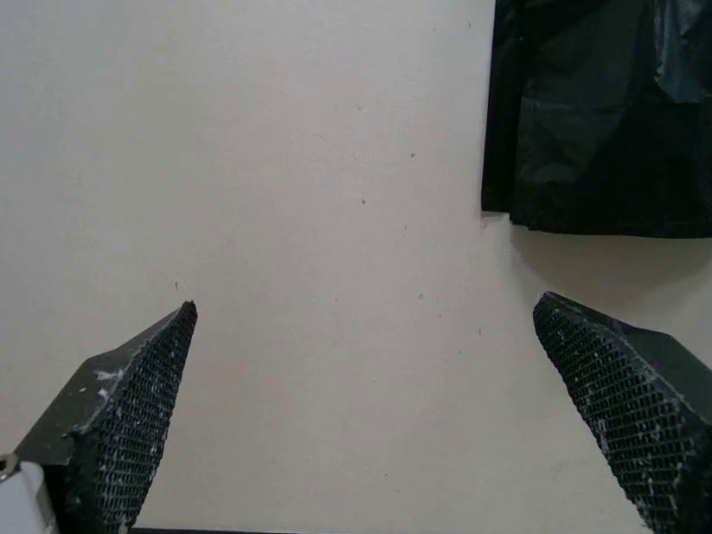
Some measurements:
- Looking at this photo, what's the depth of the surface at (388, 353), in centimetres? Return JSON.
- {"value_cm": 57.1}
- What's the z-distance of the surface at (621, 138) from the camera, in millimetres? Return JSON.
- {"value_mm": 431}
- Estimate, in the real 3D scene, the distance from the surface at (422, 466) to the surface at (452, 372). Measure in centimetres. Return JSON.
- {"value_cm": 11.3}
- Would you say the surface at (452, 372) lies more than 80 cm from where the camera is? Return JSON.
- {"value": false}
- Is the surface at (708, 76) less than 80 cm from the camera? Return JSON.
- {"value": true}
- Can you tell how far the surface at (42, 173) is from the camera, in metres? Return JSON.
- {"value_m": 0.560}
